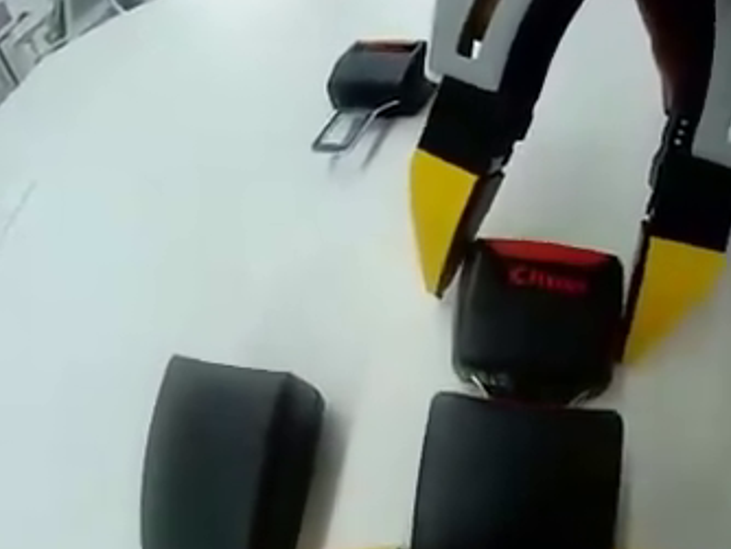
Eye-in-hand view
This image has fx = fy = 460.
Question: In three-dimensional space, how far apart are the point at (594, 237) and the point at (478, 407)? A rough figure will do. Tell me briefly.
Answer: From the point at (594, 237) to the point at (478, 407) it is 10cm.

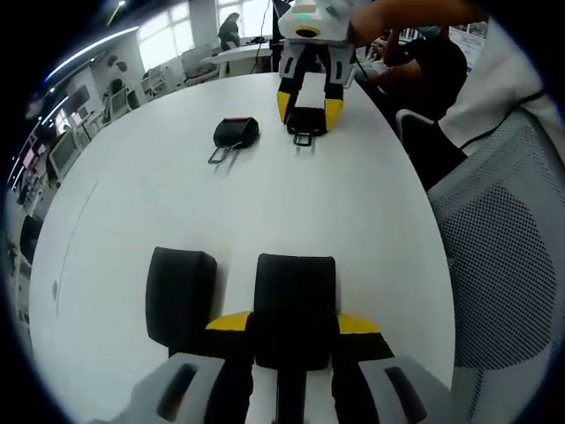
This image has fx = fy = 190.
Question: In three-dimensional space, how far apart are the point at (143, 196) and the point at (247, 296)? A rough figure will do. Tell me briefly.
Answer: From the point at (143, 196) to the point at (247, 296) it is 18cm.

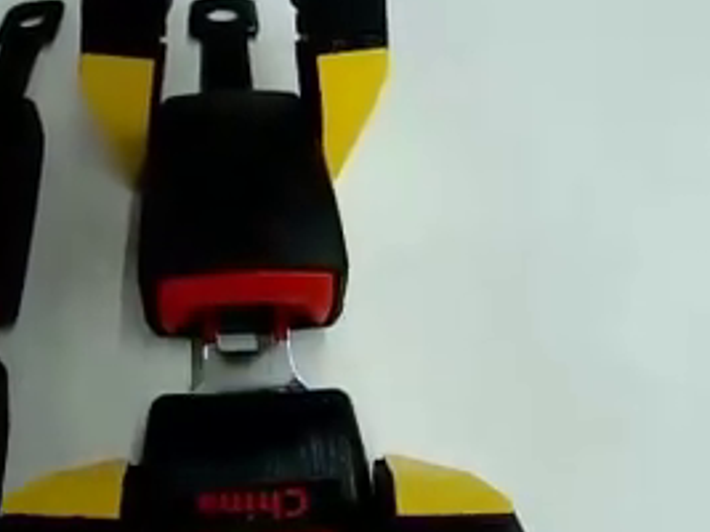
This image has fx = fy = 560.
Question: In three-dimensional space, how far apart are the point at (498, 344) and the point at (522, 477)? A rough figure will do. Tell me briefly.
Answer: From the point at (498, 344) to the point at (522, 477) it is 4cm.

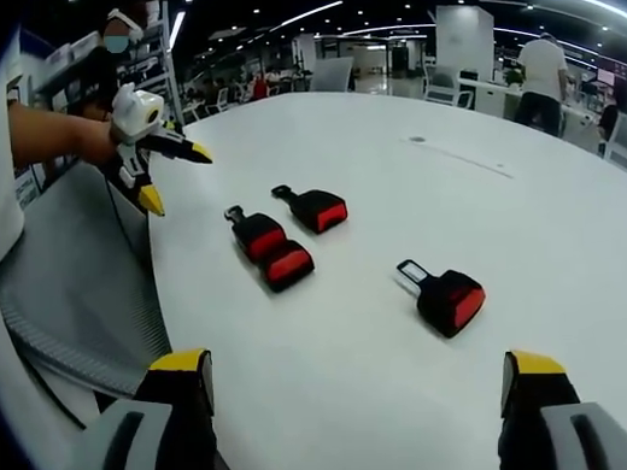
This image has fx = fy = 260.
Question: In three-dimensional space, how far apart are the point at (327, 228) and the point at (222, 147)? A rough figure will do. Tell me briefly.
Answer: From the point at (327, 228) to the point at (222, 147) it is 64cm.

